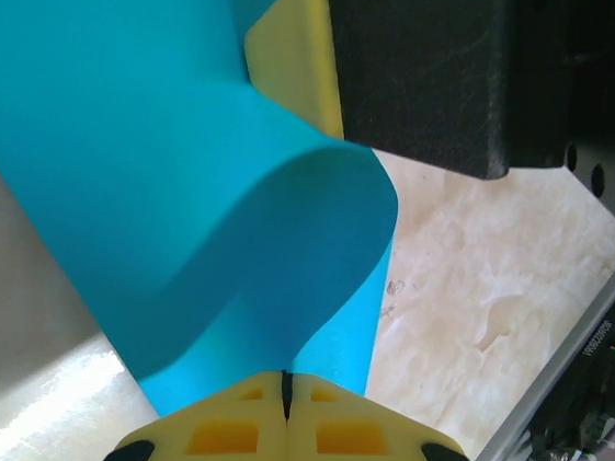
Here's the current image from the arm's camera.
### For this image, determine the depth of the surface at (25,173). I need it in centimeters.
9.0 cm

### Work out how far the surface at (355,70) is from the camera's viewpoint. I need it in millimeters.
88 mm

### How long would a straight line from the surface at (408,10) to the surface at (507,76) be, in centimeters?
2.0 cm

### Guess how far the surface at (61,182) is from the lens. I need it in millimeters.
95 mm

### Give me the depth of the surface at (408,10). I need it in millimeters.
75 mm

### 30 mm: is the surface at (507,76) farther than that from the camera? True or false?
true

